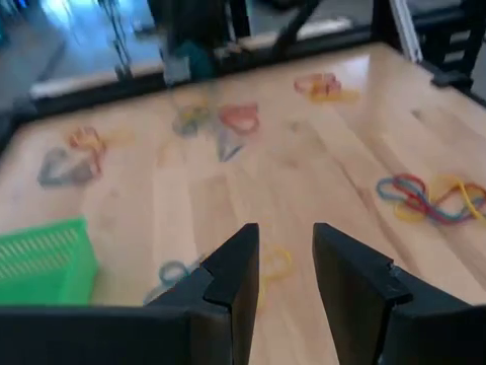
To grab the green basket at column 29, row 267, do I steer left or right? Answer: left
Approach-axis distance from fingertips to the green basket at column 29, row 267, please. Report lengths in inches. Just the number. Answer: 7.5
